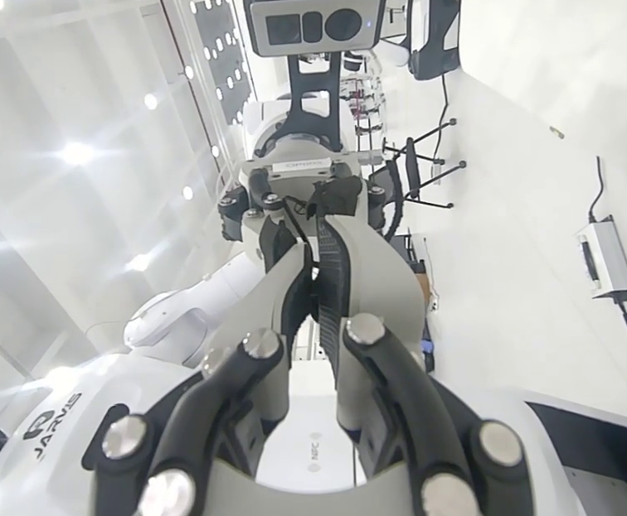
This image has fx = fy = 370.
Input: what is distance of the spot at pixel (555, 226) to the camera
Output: approx. 1.669 metres
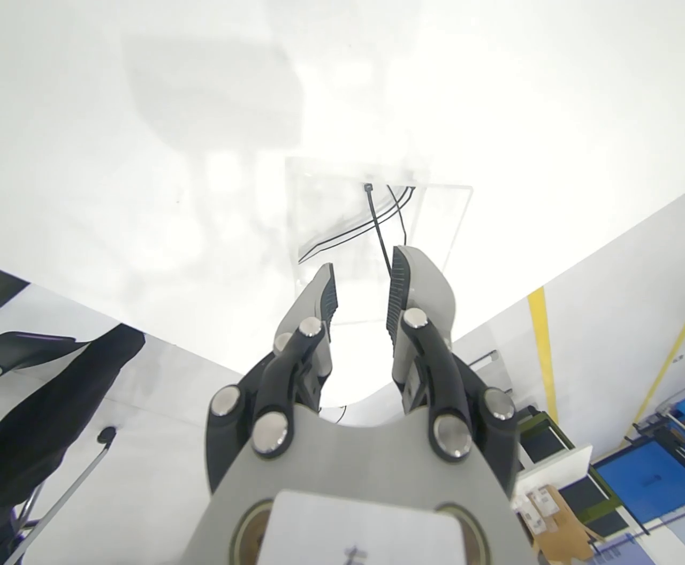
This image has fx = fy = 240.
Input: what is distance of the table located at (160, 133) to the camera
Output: approx. 0.115 metres
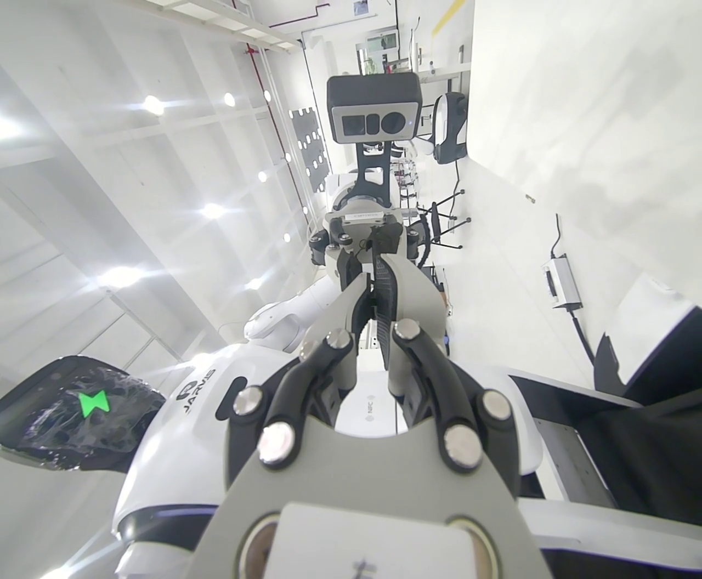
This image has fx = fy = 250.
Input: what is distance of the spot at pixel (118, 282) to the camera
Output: approx. 4.370 metres
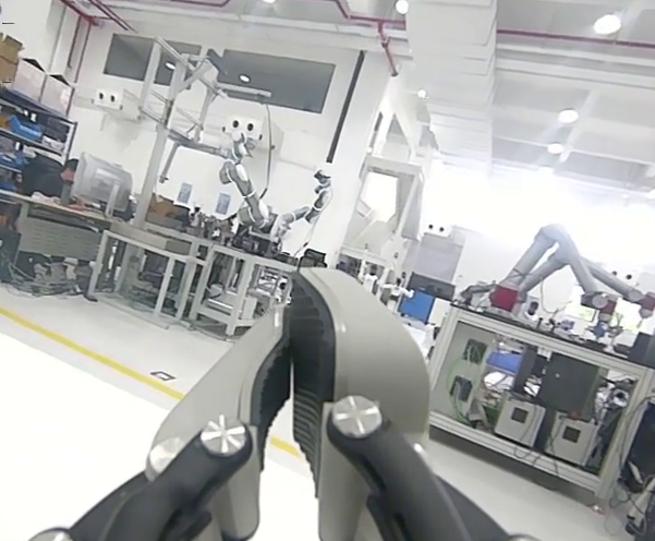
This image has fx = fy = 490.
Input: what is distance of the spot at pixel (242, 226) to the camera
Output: approx. 4.442 metres
